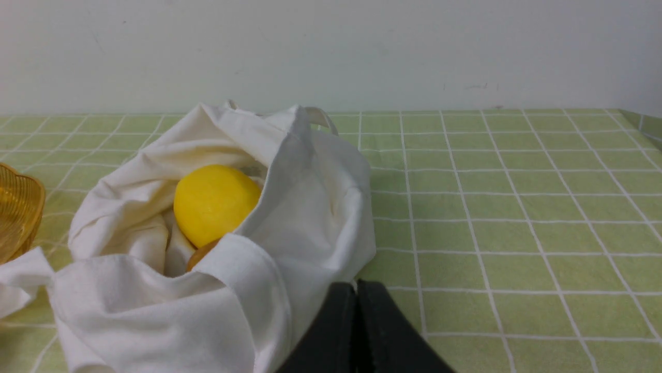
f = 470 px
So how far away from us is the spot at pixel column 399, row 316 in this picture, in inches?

3.8

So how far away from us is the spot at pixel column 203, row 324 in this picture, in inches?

8.6

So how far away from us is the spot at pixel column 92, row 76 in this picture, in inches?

22.5

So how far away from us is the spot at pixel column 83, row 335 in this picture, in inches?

8.8

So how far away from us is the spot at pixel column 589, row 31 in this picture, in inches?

19.4

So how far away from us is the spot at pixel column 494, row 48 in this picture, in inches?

20.1

